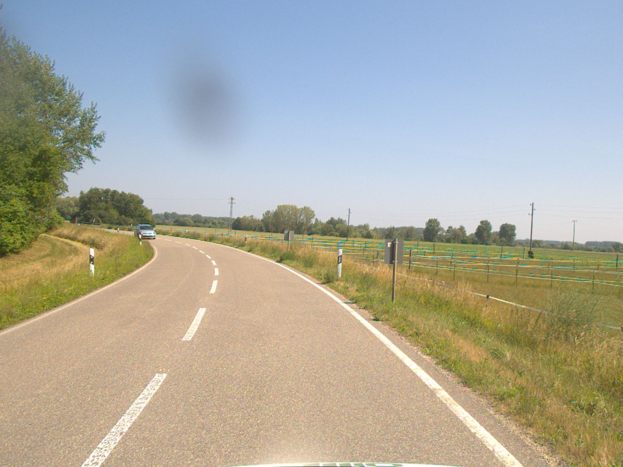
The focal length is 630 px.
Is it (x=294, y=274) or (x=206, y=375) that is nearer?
(x=206, y=375)

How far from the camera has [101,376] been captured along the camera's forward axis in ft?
21.9

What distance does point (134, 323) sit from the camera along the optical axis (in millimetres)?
10493

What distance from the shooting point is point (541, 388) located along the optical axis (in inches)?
251

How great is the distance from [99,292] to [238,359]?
9391 millimetres

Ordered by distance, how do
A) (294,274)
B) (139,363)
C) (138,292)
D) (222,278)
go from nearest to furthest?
(139,363) < (138,292) < (222,278) < (294,274)

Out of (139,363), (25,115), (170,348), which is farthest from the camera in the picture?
(25,115)

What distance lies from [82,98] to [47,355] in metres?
51.3

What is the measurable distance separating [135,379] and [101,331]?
138 inches

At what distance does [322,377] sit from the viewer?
6.67 metres

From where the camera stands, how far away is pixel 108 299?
46.4 feet

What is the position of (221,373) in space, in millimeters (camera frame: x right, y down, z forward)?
(-959, 1424, 6756)

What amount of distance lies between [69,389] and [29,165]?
129 feet

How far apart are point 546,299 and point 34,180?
4041 cm

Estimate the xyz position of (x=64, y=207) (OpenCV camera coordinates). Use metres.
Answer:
(-20.40, -2.05, 52.17)

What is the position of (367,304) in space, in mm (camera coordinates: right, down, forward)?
(1136, 1370, 12772)

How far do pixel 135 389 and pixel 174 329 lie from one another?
3.65m

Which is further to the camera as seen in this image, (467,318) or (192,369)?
(467,318)

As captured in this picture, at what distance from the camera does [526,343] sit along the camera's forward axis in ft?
31.8

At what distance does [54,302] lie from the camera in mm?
13284

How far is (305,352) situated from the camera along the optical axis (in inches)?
313

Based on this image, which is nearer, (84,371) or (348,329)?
(84,371)

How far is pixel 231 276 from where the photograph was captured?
67.7 feet
